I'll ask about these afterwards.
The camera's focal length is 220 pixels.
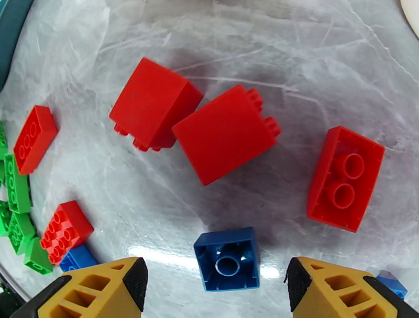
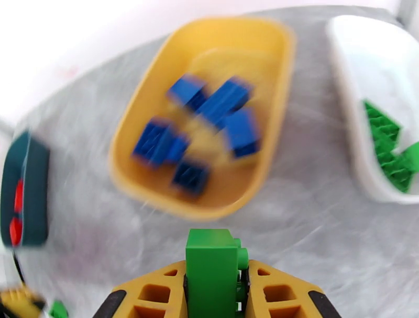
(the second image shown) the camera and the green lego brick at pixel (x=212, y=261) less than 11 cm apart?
yes
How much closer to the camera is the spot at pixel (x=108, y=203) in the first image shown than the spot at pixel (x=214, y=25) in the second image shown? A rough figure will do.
11 cm
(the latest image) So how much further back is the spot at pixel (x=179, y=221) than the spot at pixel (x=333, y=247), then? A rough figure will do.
5 cm
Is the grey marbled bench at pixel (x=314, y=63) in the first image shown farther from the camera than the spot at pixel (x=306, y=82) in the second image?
no
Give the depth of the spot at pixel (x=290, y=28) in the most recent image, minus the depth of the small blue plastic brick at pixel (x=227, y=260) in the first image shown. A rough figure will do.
18 cm
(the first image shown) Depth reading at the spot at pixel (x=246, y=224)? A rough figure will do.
13 cm
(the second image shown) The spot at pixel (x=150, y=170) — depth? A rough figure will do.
26 cm
